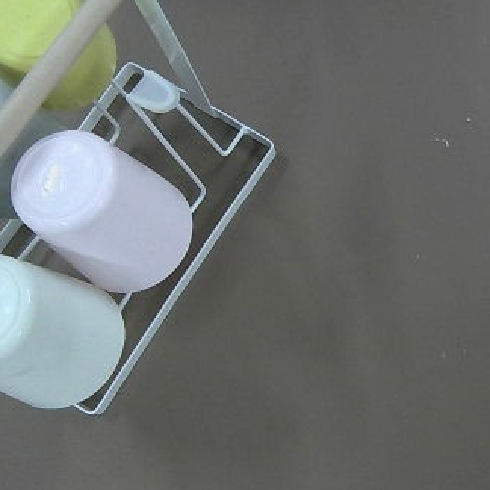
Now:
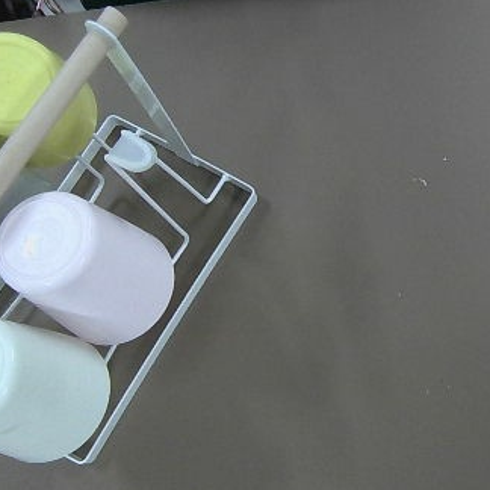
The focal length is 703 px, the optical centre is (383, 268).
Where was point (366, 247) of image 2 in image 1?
[385, 206]
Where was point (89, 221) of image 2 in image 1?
[109, 162]
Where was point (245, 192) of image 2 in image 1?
[264, 146]
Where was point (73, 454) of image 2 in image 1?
[83, 403]
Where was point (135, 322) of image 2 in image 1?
[150, 271]
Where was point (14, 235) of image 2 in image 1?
[32, 173]
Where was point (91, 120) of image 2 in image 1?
[110, 64]
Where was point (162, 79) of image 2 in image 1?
[181, 27]
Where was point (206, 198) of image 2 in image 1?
[224, 150]
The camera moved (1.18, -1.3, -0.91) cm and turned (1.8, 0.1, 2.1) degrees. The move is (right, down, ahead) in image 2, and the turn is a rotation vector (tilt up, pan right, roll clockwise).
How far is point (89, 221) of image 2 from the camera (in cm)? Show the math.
Match in image 1: (109, 162)
Lens distortion: small
With the camera's turn undone = (109, 162) rotated by (-1.8, -0.1, -2.1) degrees = (105, 194)
Parallax in y = 194 - 221 = -27 px
Pixels from centre = 194 - 268 = -74 px
Depth = (focal length * move down - pixels from centre * move ahead) / parallax = (703 * (-1.3) - (-74) * (-0.91)) / (-27) = (-913.9 - 67.34) / (-27) = -981.24 / (-27) = 36.3 cm
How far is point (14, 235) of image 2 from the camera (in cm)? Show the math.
Match in image 1: (32, 173)
Lens distortion: small
With the camera's turn undone = (32, 173) rotated by (-1.8, -0.1, -2.1) degrees = (29, 208)
Parallax in y = 208 - 235 = -27 px
Pixels from centre = 208 - 268 = -60 px
Depth = (focal length * move down - pixels from centre * move ahead) / parallax = (703 * (-1.3) - (-60) * (-0.91)) / (-27) = (-913.9 - 54.6) / (-27) = -968.5 / (-27) = 35.9 cm
